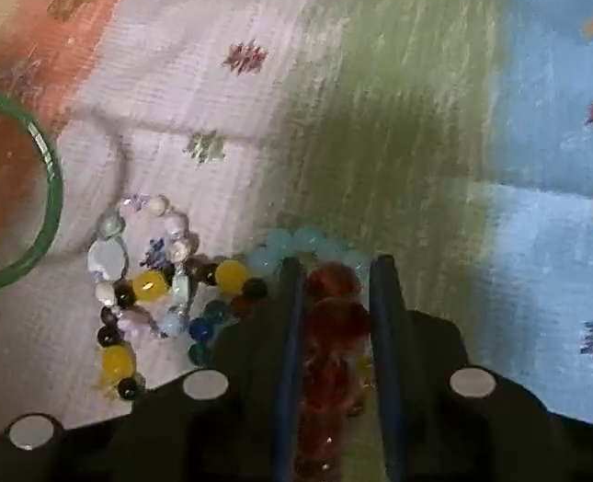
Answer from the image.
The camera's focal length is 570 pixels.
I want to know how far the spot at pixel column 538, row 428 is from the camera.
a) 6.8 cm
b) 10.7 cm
a
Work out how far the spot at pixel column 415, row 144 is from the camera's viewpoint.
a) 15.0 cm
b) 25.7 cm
b
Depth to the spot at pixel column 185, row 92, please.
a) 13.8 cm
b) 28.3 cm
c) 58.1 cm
b
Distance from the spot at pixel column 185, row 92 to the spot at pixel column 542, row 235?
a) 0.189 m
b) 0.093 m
a
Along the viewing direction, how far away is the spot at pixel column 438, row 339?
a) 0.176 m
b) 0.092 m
b
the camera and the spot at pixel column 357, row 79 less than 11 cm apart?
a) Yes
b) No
b
